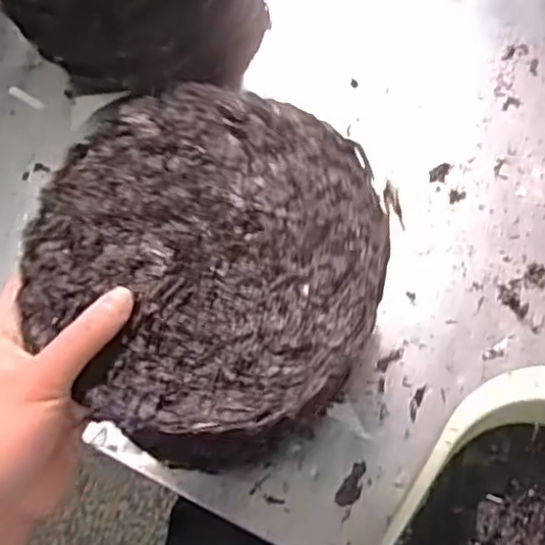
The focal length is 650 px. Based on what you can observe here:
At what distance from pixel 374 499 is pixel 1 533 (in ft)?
0.844

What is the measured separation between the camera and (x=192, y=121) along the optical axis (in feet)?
1.303

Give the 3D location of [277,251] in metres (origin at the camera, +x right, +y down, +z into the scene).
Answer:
(0.005, -0.013, 0.370)

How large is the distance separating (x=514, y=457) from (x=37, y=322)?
0.339m

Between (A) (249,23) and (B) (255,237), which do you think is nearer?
(B) (255,237)

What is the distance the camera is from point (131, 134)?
40.7cm

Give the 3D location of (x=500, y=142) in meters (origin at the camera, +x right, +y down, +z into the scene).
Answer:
(0.219, -0.126, 0.586)

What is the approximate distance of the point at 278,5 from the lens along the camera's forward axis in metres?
0.680

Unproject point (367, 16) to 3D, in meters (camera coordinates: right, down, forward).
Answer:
(0.101, -0.273, 0.663)

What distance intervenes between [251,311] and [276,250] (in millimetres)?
36

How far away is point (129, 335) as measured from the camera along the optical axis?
0.371 meters

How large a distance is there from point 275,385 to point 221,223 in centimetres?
9.8

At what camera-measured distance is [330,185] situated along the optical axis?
373 mm

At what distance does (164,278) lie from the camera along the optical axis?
38.0 cm

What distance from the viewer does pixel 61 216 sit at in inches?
15.92

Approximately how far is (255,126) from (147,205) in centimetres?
7.7

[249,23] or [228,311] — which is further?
[249,23]

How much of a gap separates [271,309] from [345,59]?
37.8 cm

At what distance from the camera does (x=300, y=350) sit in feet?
1.144

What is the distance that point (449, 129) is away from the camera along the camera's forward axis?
599 millimetres
